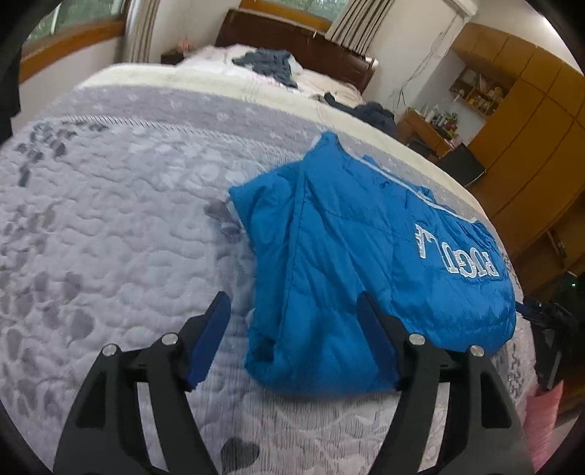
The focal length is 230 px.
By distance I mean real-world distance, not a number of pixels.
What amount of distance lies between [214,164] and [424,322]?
0.261 meters

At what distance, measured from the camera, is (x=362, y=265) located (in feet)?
0.510

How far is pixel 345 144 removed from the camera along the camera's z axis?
391 millimetres

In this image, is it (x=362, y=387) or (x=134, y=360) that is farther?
(x=362, y=387)

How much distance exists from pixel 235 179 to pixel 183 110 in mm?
174

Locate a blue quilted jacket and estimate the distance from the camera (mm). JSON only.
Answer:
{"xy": [358, 256], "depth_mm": 158}

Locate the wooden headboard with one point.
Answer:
(300,40)

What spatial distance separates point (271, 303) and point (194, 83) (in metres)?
0.459

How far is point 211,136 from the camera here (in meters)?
0.260

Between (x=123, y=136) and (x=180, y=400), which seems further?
(x=123, y=136)

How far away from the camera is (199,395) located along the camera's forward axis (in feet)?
0.378

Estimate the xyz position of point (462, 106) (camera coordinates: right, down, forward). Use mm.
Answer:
(2292, -1837, 1986)

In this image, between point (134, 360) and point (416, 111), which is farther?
point (416, 111)

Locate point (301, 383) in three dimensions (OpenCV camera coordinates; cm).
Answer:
(0.5, 8.7, 12.0)

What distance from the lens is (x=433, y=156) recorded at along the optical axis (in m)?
1.834

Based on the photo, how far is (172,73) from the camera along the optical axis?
0.351 metres

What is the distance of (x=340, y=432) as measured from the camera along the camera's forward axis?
13.2 centimetres

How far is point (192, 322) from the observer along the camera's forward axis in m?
0.085

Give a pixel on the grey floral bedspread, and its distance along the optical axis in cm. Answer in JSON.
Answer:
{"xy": [110, 227], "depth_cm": 14.6}

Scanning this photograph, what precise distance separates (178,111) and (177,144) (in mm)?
94
